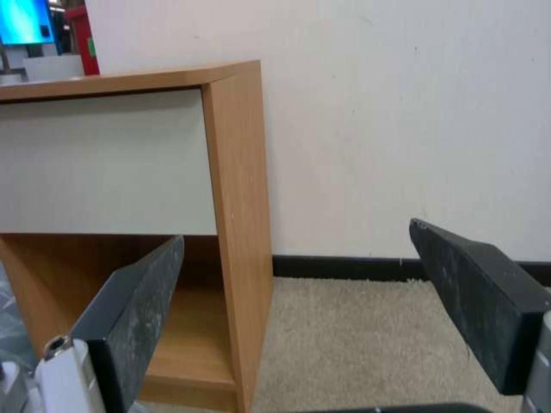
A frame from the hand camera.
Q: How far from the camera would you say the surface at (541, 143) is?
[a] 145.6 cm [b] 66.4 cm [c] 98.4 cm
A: [b] 66.4 cm
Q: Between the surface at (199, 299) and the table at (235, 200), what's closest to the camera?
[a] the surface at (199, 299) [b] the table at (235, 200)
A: [b] the table at (235, 200)
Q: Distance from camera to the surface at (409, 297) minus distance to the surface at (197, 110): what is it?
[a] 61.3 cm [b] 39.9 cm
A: [b] 39.9 cm
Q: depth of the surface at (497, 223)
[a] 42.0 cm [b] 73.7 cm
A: [b] 73.7 cm
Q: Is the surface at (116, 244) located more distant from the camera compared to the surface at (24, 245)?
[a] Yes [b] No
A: [a] Yes
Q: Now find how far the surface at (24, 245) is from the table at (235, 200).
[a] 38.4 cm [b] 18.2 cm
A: [a] 38.4 cm
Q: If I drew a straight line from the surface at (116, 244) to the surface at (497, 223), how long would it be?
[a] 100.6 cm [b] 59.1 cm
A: [a] 100.6 cm
